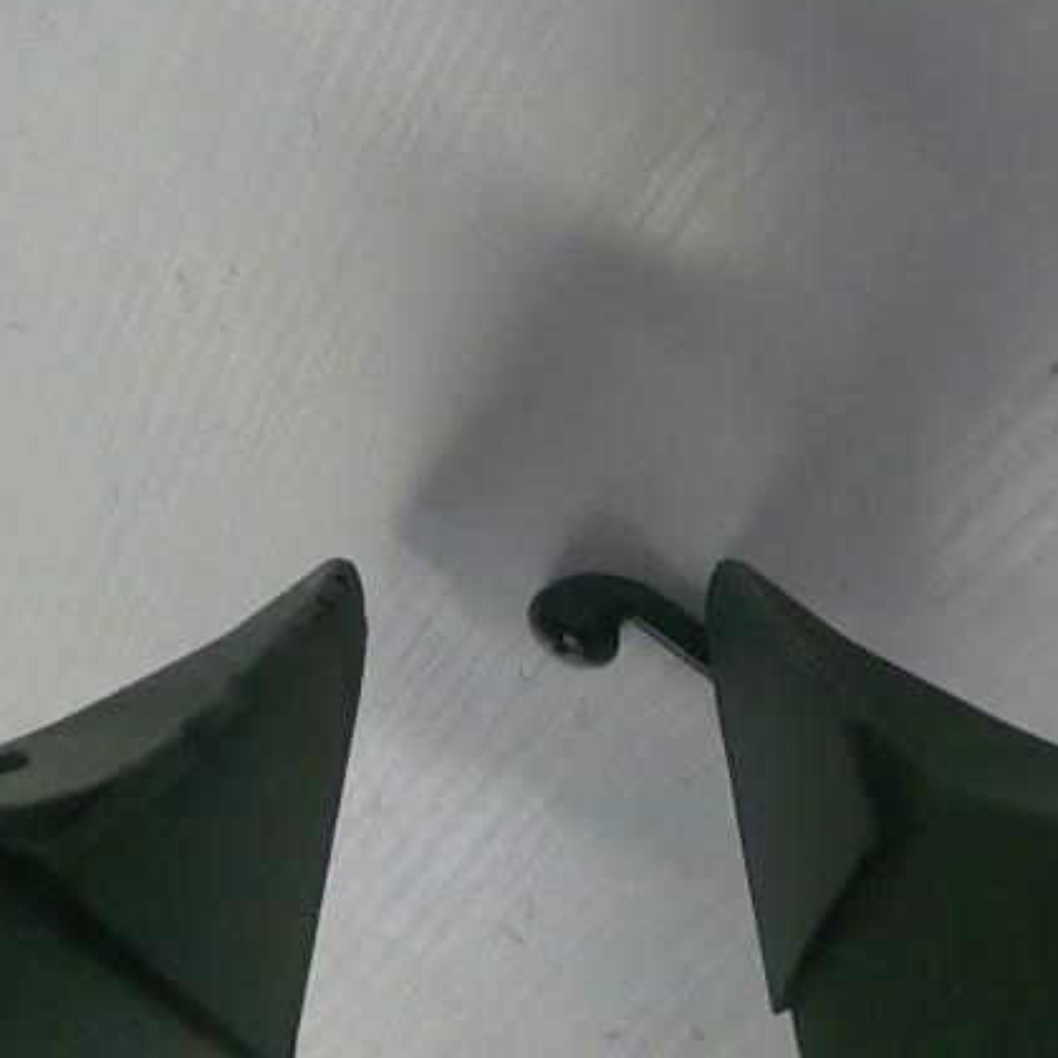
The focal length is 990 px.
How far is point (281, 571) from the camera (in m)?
0.17
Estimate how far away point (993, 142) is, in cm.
12.5
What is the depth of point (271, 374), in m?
0.16
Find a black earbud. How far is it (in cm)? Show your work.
Position in the image: (607, 614)
Opposite edges: (617, 653), (623, 577)
Span in pixels = sqrt((623 - 617)^2 + (653 - 577)^2) = 76 px
True span ≈ 1.2 cm
Distance = focal length * true span / span in pixels = 990 * 1.2 / 76 = 15.6 cm
